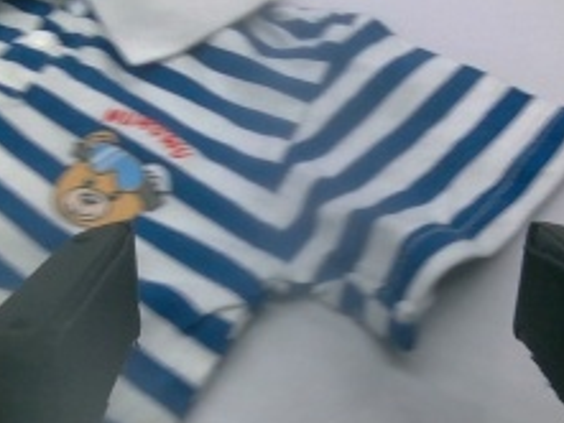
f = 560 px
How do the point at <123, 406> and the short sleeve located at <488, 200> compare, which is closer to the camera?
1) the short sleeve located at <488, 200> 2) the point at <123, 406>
2) the point at <123, 406>
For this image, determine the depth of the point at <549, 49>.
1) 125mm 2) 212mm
2) 212mm
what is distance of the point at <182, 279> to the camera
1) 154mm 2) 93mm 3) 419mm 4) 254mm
1) 154mm
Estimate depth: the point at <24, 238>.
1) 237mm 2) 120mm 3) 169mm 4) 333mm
3) 169mm
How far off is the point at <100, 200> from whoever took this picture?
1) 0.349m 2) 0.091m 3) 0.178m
3) 0.178m
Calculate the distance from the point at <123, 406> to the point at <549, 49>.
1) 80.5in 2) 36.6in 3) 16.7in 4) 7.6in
4) 7.6in
